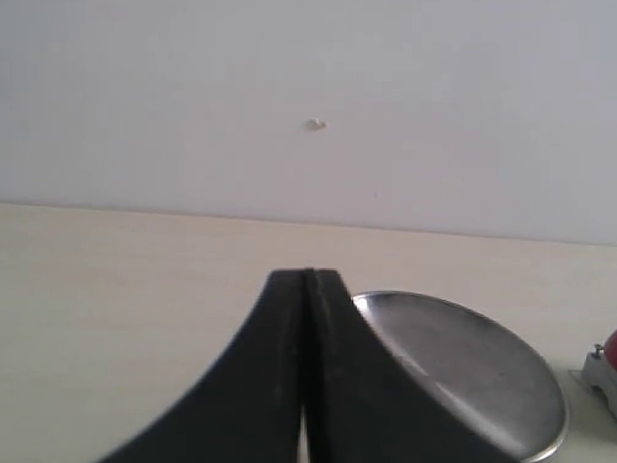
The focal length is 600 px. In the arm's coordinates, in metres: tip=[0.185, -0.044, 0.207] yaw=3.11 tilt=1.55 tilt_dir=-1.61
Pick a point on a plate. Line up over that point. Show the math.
Plate: at (480, 370)
Where the gripper would land: below the picture
Gap right in the picture ≈ 0.190 m
Gap up in the picture ≈ 0.305 m
Picture right, in the arm's axes = (cos(yaw), sin(yaw)) = (cos(3.11), sin(3.11)) = (-1.000, 0.032)
Picture up, in the arm's axes = (-sin(yaw), cos(yaw)) = (-0.032, -1.000)
Move = gap right × picture right + gap up × picture up = 0.190 × (-1.000, 0.032) + 0.305 × (-0.032, -1.000) = (-0.200, -0.299) m
New position = tip + move = (0.185, -0.044) + (-0.200, -0.299) = (-0.015, -0.343) m
Length of the move = √((-0.200)² + (-0.299)²) = 0.360 m
Already lined up (within 0.02 m)? 0.360 ≥ 0.02, so no
